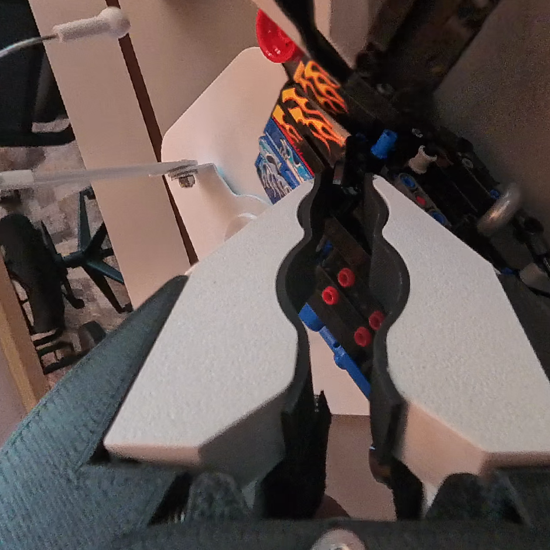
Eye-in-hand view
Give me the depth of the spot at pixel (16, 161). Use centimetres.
348cm
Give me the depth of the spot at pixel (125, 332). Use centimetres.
9cm
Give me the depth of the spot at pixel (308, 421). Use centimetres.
33cm
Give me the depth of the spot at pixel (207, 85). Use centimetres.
31cm
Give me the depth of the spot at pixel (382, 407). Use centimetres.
7cm
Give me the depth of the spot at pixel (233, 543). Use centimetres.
5cm
